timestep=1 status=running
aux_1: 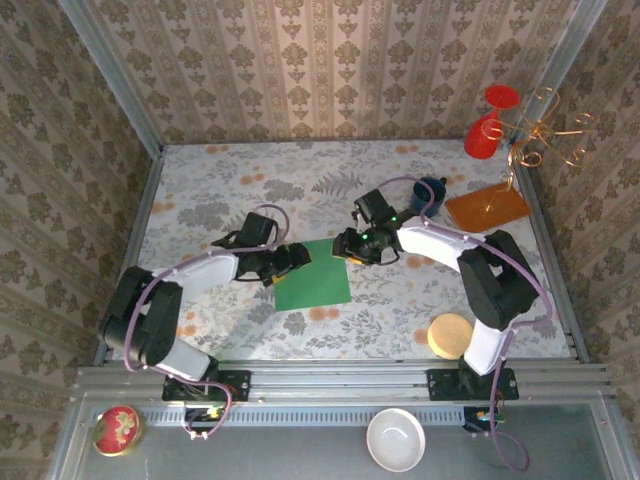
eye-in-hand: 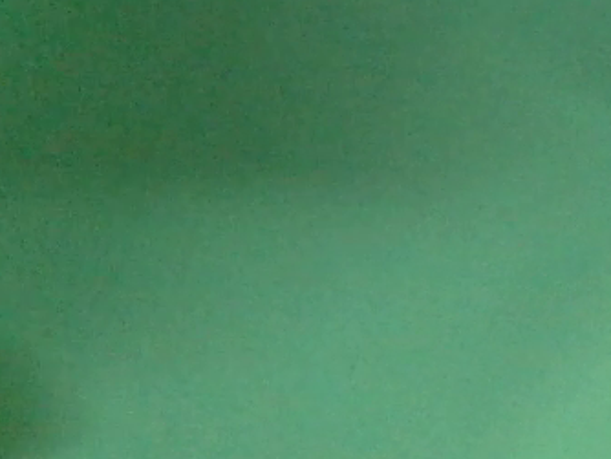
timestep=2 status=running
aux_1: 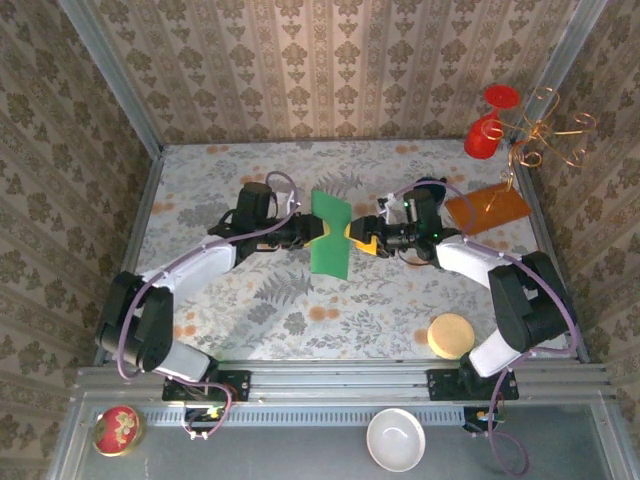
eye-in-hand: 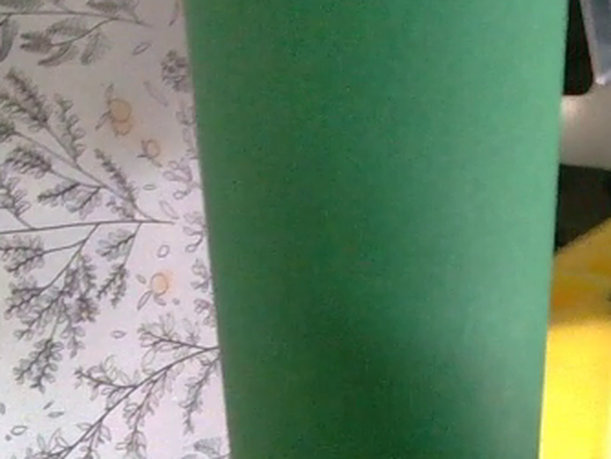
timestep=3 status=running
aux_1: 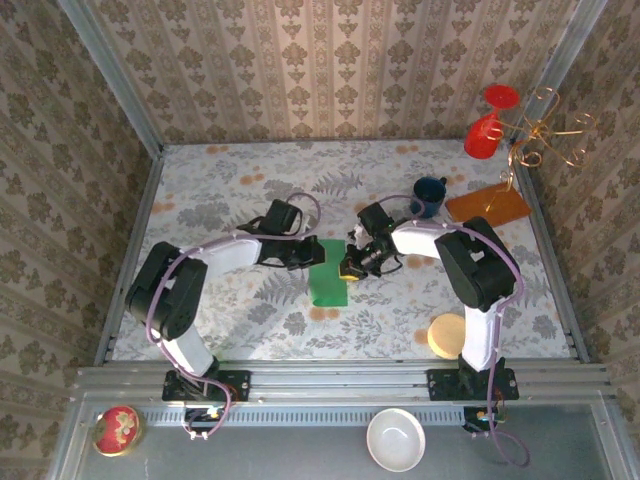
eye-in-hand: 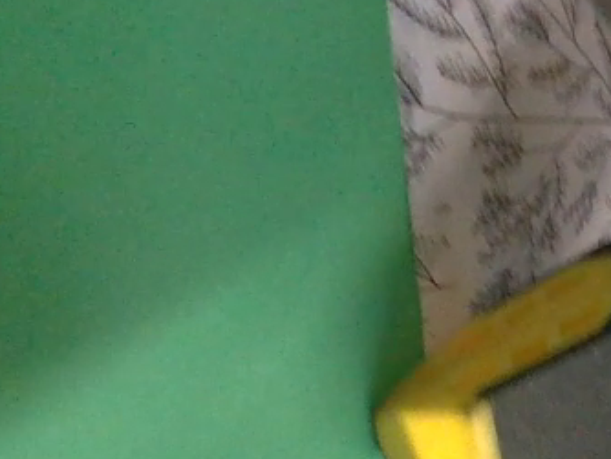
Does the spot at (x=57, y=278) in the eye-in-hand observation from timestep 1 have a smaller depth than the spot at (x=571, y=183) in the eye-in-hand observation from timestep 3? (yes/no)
Yes

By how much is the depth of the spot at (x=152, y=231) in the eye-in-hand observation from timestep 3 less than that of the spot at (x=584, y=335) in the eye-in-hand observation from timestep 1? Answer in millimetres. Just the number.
42

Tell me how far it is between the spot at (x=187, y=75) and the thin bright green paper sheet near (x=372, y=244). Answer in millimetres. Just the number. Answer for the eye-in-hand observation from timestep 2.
286

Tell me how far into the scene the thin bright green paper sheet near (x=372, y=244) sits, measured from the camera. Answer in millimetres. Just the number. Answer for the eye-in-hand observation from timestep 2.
44

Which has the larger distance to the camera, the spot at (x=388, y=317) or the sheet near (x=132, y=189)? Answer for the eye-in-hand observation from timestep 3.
spot at (x=388, y=317)

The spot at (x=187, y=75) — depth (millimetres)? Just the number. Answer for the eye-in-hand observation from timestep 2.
317

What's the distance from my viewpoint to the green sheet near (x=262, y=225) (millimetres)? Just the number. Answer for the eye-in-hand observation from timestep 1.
118

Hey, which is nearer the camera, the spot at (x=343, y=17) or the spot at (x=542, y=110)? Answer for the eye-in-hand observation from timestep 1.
spot at (x=343, y=17)

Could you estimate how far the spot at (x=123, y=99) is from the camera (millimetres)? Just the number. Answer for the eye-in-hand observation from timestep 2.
287

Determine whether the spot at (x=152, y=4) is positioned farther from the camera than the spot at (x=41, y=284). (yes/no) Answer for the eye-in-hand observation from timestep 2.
Yes

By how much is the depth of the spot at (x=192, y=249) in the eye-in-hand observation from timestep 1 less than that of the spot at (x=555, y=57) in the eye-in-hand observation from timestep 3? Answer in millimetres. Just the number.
65

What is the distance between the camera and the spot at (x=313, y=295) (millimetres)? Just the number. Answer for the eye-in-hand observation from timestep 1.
126

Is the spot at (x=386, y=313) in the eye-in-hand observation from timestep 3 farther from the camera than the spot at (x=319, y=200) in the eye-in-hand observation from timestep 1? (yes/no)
Yes

